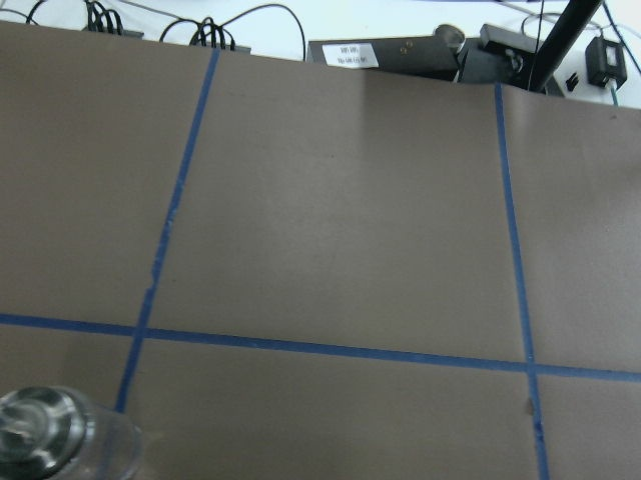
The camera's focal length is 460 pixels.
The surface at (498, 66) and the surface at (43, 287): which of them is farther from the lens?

the surface at (498, 66)

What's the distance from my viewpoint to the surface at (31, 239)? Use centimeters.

48.4 cm

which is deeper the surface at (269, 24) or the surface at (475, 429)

the surface at (269, 24)

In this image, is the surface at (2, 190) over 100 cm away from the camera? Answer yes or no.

no

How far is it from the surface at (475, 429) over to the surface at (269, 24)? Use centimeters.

70.8 cm

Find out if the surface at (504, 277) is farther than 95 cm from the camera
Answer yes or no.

no

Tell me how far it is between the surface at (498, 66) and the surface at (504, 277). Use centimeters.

42.5 cm

